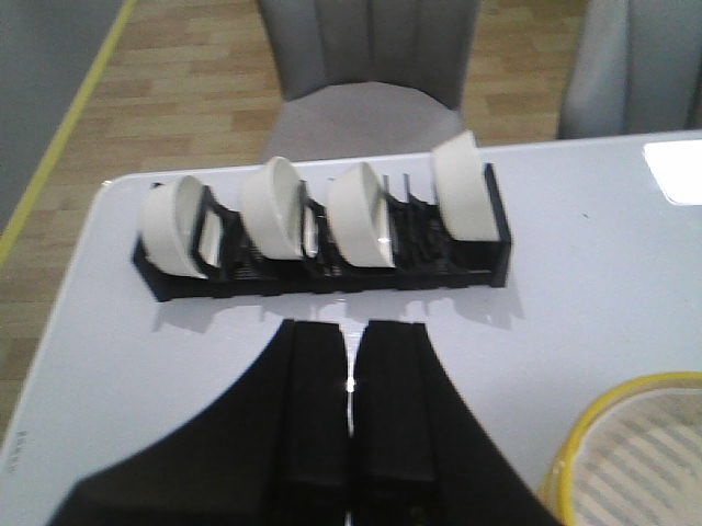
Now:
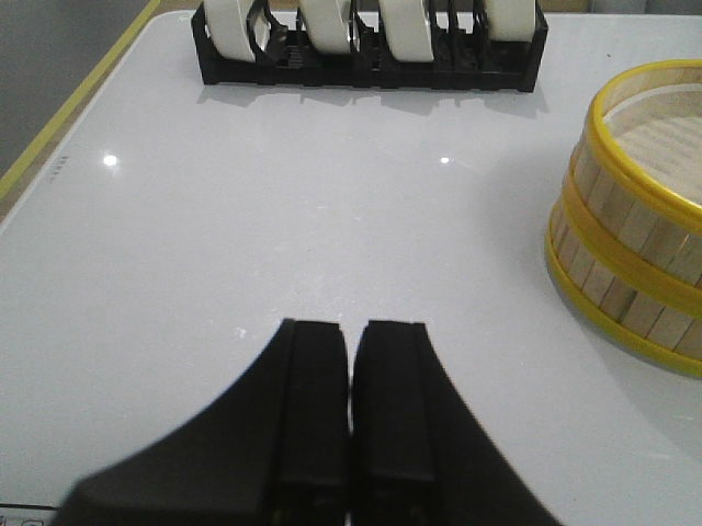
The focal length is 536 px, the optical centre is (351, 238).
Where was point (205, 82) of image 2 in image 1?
[158, 299]
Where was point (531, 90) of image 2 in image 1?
[503, 285]
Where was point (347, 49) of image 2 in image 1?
[299, 256]
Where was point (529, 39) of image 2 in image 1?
[493, 240]
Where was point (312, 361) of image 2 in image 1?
on the gripper
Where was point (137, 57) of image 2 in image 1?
[87, 261]
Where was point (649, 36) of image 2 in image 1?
[630, 178]
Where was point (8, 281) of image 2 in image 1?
out of view
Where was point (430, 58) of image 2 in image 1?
[391, 264]
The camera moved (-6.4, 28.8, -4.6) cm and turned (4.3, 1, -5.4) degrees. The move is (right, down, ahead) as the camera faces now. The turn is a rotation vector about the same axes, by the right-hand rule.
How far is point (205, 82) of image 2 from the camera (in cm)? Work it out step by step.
In image 1: (158, 299)
Lens distortion: small
Corrected for the turn = (158, 299) rotated by (-4.3, -1, 5.4) degrees = (138, 321)
Parallax in y = 321 - 82 = 239 px
Pixels from centre = 321 - 238 = 83 px
Depth = (focal length * move down - pixels from centre * move ahead) / parallax = (536 * 28.8 - 83 * (-4.6)) / 239 = (15436.8 - (-381.8)) / 239 = 15818.6 / 239 = 66.2 cm
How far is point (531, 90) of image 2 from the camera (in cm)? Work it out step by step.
In image 1: (503, 285)
Lens distortion: small
Corrected for the turn = (503, 285) rotated by (-4.3, -1, 5.4) degrees = (487, 339)
Parallax in y = 339 - 90 = 249 px
Pixels from centre = 339 - 238 = 101 px
Depth = (focal length * move down - pixels from centre * move ahead) / parallax = (536 * 28.8 - 101 * (-4.6)) / 249 = (15436.8 - (-464.6)) / 249 = 15901.4 / 249 = 63.9 cm
